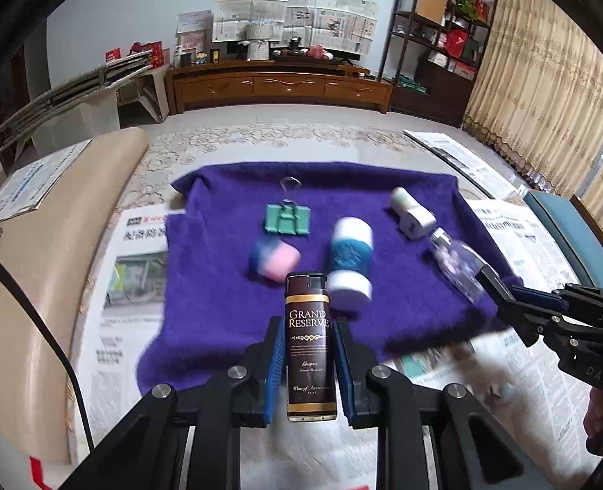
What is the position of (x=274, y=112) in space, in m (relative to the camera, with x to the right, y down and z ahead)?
(-0.196, -0.962, 1.643)

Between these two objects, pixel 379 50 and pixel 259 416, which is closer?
pixel 259 416

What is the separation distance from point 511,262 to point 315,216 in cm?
29.0

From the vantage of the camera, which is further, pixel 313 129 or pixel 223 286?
pixel 313 129

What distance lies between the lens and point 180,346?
0.437ft

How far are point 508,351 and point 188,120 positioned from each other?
6.450 ft

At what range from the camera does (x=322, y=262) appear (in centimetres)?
22.8

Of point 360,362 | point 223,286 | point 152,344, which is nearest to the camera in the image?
point 360,362

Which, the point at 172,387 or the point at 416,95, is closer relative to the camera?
the point at 172,387

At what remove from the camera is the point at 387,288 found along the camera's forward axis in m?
0.215

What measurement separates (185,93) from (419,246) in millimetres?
2005

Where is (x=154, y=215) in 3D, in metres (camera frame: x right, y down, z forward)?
(-0.173, -0.036, 0.259)

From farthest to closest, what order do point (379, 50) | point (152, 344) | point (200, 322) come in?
point (379, 50), point (200, 322), point (152, 344)

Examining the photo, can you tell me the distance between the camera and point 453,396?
0.188 ft

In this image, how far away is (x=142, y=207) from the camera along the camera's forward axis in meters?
0.267

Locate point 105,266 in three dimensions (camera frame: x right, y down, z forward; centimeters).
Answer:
(-20.6, 1.9, 20.5)

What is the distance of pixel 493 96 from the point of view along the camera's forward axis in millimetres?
1666

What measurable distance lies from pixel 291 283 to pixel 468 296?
19.0 centimetres

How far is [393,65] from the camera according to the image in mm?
1893

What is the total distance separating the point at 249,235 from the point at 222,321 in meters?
0.095

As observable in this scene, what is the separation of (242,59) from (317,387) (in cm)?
207.8

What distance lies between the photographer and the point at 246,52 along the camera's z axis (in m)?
1.466

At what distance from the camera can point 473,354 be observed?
0.177 metres
